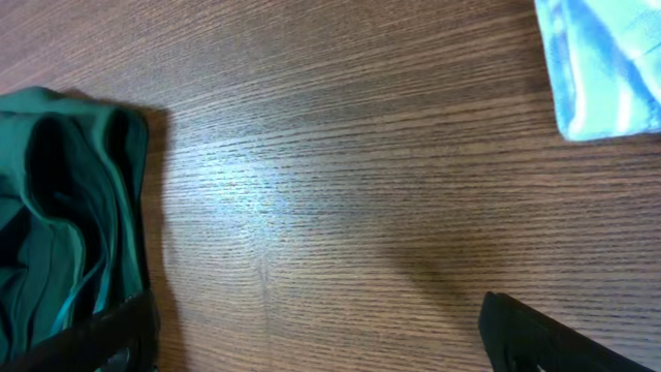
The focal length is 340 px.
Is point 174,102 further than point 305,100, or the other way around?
point 174,102

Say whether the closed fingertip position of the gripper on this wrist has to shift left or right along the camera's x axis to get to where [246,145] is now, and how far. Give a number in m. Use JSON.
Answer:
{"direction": "left", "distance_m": 0.041}

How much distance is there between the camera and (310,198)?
0.154 meters

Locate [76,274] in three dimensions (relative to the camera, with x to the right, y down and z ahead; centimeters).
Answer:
(-14.1, 5.0, 18.6)

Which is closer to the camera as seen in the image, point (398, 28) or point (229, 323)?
point (398, 28)

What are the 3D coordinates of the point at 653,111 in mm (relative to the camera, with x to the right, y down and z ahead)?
(84, -19, 86)

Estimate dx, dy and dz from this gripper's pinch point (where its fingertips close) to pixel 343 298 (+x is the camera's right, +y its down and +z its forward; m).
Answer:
(0.007, 0.015, 0.054)

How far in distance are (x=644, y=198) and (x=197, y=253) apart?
19.3cm

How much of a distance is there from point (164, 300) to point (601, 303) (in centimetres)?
21.1

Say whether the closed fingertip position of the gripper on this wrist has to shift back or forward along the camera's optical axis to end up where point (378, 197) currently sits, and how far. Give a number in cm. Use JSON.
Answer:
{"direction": "forward", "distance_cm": 4.5}

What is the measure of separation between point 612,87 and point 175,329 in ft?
0.749

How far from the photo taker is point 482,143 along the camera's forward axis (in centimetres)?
12.2

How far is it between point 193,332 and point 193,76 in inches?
5.65

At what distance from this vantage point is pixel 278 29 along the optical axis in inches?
6.19

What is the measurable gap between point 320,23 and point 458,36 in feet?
0.194

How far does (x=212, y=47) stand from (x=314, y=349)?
161mm

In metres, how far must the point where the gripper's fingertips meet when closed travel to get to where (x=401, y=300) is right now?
0.054

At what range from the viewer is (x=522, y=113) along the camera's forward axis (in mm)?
116

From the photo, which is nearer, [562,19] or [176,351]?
[562,19]

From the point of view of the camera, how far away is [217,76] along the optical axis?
0.573 feet

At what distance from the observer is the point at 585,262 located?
0.110 m

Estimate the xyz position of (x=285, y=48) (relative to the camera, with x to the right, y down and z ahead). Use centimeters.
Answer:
(-1.9, -6.4, 15.6)

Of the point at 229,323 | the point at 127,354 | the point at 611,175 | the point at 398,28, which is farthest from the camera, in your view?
the point at 229,323

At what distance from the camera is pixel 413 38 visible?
0.429 ft

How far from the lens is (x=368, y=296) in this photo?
14.4 centimetres

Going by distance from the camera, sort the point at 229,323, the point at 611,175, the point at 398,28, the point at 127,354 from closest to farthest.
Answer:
the point at 127,354 < the point at 611,175 < the point at 398,28 < the point at 229,323

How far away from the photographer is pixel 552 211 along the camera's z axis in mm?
113
